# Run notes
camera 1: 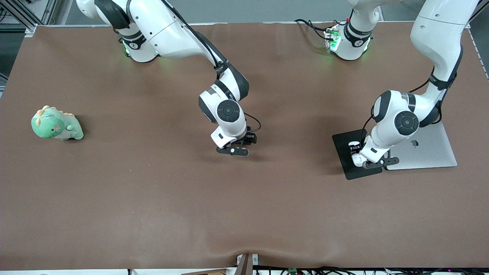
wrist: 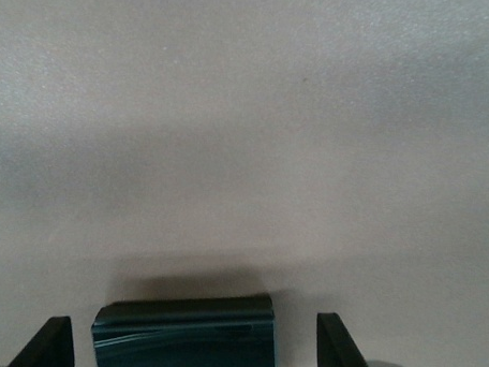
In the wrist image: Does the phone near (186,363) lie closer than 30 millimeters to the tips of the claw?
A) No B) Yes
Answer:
B)
